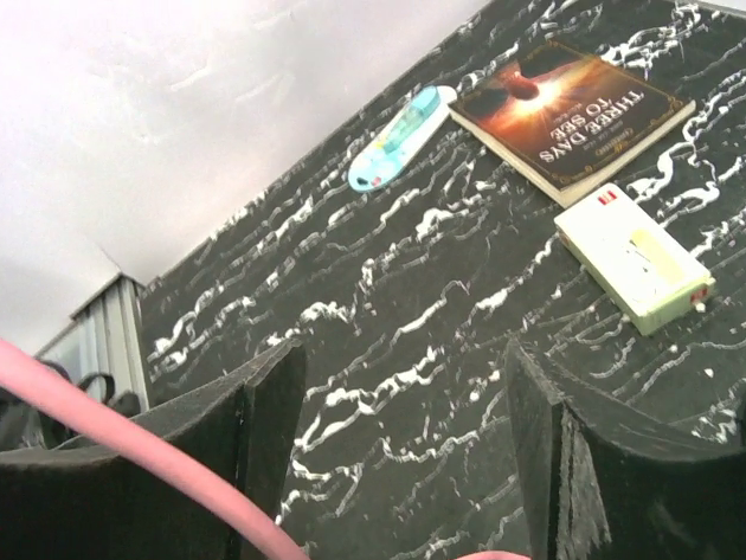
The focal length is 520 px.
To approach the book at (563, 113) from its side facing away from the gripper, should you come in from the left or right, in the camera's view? right
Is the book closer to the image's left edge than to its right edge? no
